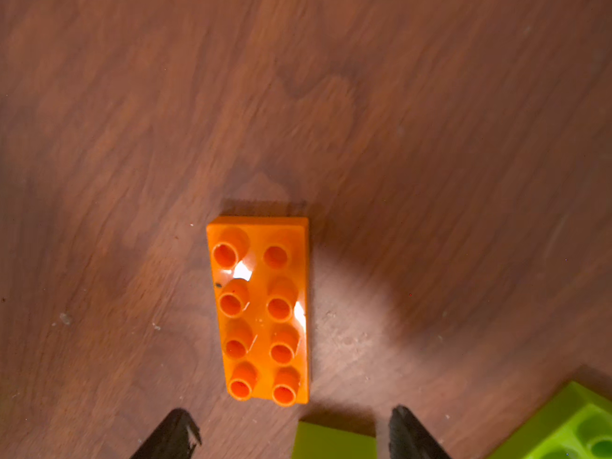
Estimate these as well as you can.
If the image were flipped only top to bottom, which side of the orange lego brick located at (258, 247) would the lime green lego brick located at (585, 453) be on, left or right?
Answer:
right
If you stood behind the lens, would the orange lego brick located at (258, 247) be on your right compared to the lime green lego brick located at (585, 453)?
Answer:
no
